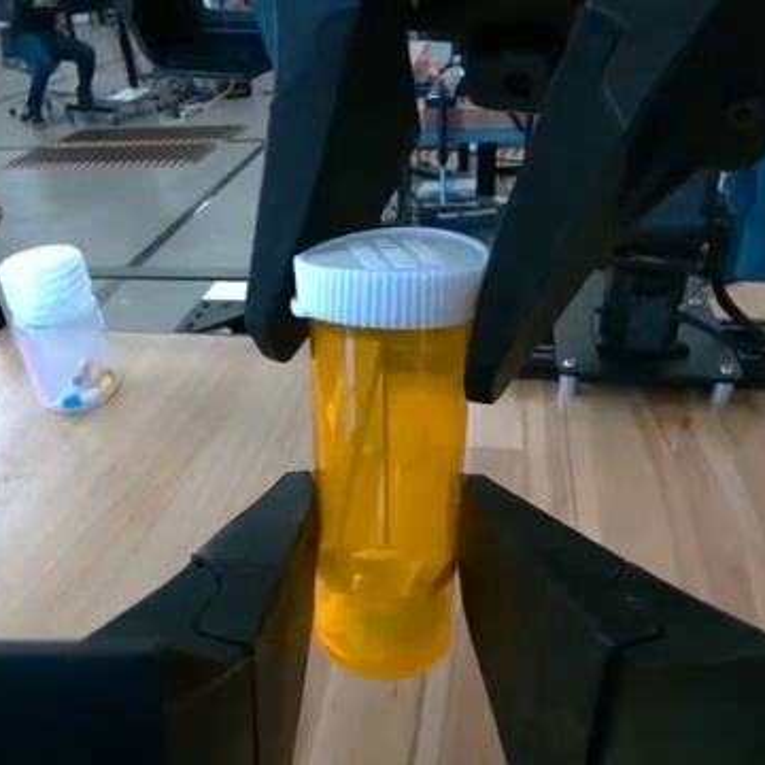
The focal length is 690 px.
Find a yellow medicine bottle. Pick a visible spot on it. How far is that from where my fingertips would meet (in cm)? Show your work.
Where the fingertips would meet: pixel (398, 508), depth ≈ 11.0 cm
Yellow medicine bottle: pixel (387, 283), depth ≈ 8.5 cm
Ahead = object depth - fingertip depth = 8.5 - 11.0 = -2.5 cm
Right of the fingertips ≈ -0.3 cm
Down from the fingertips ≈ -3.2 cm
Distance = √(ahead² + right² + down²) = √((-2.5)² + (-0.3)² + (-3.2)²) = 4.1 cm
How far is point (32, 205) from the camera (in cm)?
382.2
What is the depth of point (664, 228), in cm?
46.2
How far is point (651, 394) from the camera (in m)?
0.503
